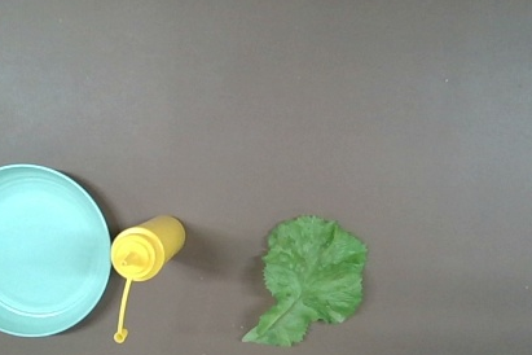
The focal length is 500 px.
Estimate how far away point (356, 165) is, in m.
0.553
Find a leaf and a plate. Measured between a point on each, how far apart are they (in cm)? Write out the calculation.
Leaf: pixel (315, 259), depth ≈ 55.6 cm
Plate: pixel (27, 236), depth ≈ 58.3 cm
Gap across the image ≈ 33.1 cm
Depth gap = 58.3 − 55.6 = 2.7 cm
Total distance = √(gap across the image² + depth gap²) = √(33.1² + 2.7²) = 33.2 cm
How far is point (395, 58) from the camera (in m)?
0.540
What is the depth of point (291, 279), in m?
0.556
